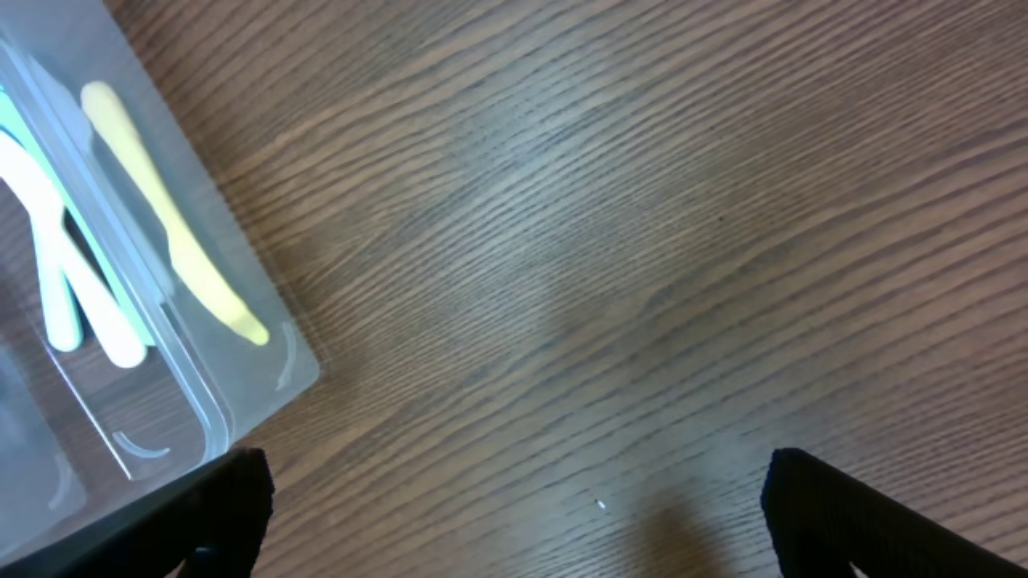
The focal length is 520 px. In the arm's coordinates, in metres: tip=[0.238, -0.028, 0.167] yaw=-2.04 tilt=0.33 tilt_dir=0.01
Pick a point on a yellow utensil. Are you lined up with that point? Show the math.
Yellow utensil: at (105, 111)
Going straight down, the gripper lands at: (563, 308)
Gap right in the image ≈ -0.260 m
Gap up in the image ≈ 0.104 m
Image right, in the arm's axes = (cos(yaw), sin(yaw)) = (cos(-2.04), sin(-2.04)) = (-0.452, -0.892)
Image up, in the arm's axes = (-sin(yaw), cos(yaw)) = (0.892, -0.452)
Move = gap right × image right + gap up × image up = -0.260 × (-0.452, -0.892) + 0.104 × (0.892, -0.452) = (0.210, 0.185) m
Goal = tip + move = (0.238, -0.028) + (0.210, 0.185) = (0.448, 0.157) m
Length of the move = √(0.210² + 0.185²) = 0.280 m
Lined up (within 0.02 m)? 0.280 ≥ 0.02, so no
